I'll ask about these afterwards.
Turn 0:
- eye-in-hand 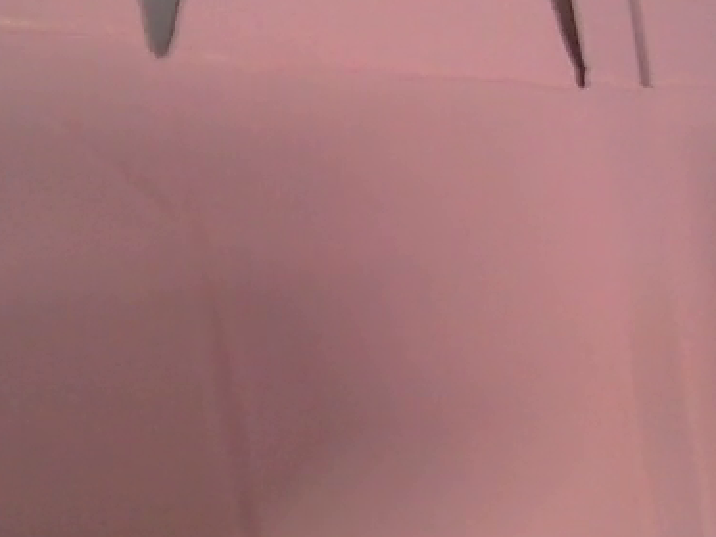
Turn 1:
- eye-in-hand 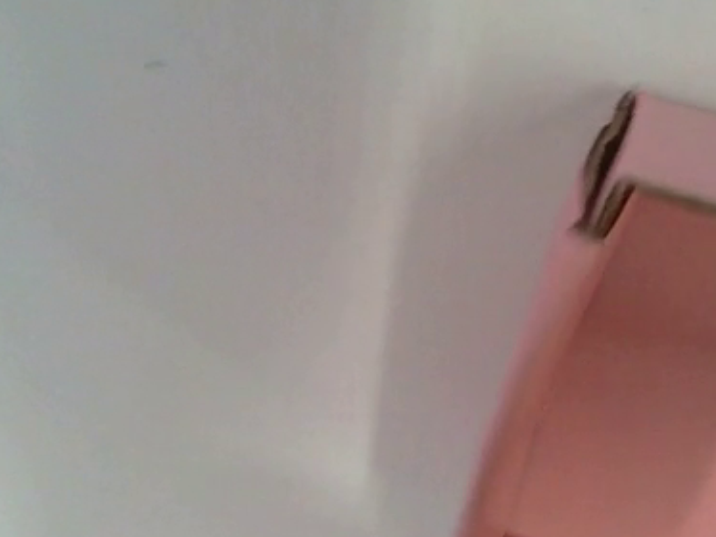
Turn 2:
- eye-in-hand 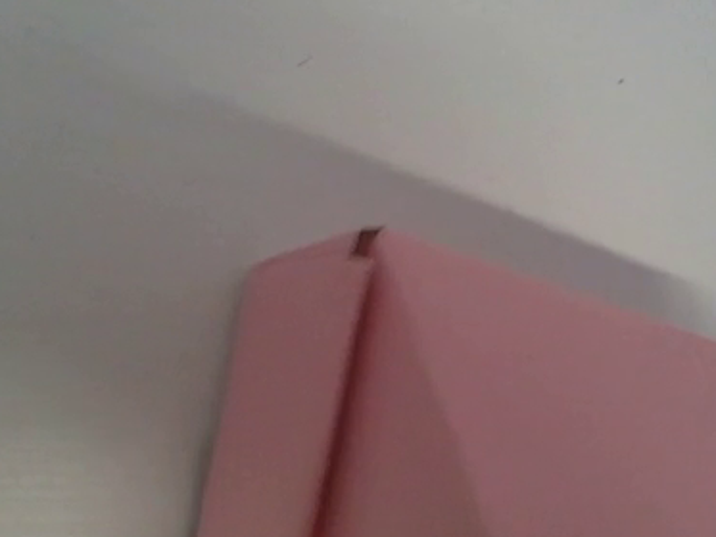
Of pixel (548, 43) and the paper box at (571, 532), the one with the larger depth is pixel (548, 43).
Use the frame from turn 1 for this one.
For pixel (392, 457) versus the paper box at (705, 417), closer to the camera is the paper box at (705, 417).
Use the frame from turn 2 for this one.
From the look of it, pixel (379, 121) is 18 centimetres from the camera.
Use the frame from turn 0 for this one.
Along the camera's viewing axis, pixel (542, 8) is 18 centimetres out.
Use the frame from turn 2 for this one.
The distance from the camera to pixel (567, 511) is 10 centimetres.
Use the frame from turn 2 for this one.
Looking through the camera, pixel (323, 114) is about 17 centimetres away.
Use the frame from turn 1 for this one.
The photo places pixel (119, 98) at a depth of 15 centimetres.
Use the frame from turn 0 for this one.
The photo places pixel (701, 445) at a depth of 20 centimetres.
